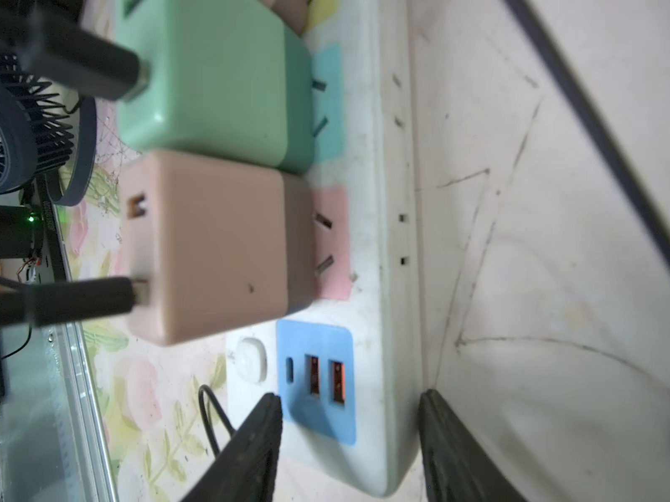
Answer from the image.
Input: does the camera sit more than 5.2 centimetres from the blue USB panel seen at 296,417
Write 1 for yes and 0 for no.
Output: 1
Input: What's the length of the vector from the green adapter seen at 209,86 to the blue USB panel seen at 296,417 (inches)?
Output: About 3.7 inches, straight-line.
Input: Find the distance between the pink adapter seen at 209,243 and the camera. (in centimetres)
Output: About 7.0 centimetres.
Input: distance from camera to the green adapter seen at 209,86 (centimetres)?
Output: The camera is 6.8 centimetres from the green adapter seen at 209,86.
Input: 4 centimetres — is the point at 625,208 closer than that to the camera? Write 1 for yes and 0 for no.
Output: 0
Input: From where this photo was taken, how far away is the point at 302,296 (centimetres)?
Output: 8.7 centimetres from the camera.
